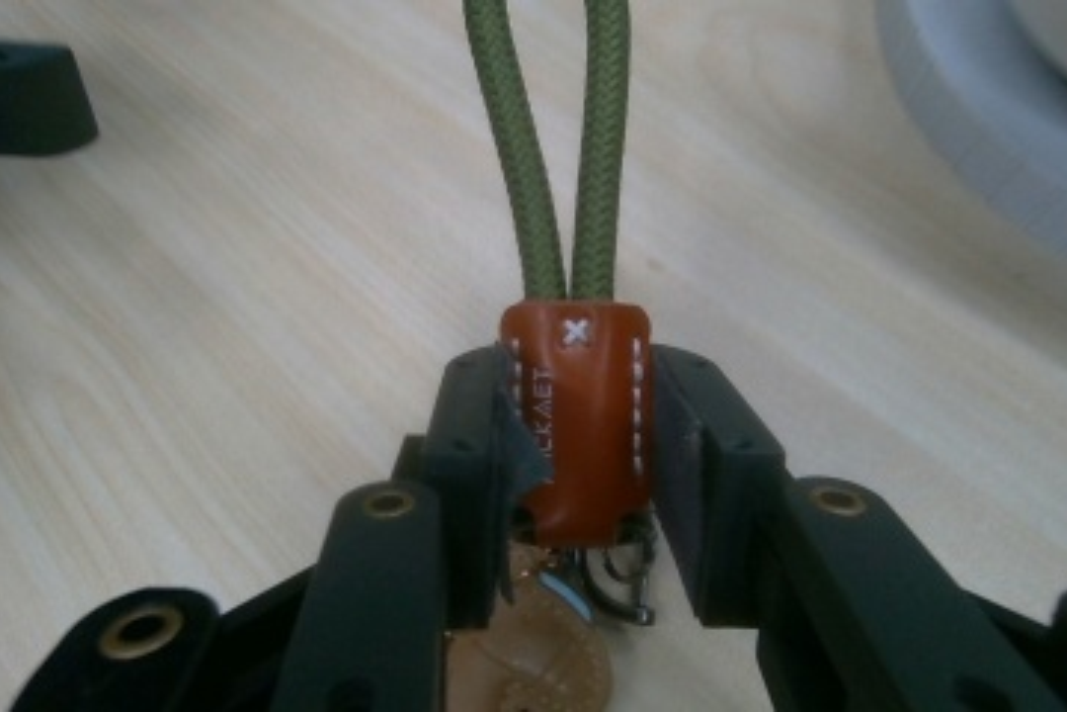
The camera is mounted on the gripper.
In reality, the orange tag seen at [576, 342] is 0.7 in wide.
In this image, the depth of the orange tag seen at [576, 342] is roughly 3.3 in.
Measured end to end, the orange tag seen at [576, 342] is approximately 1.3 in.
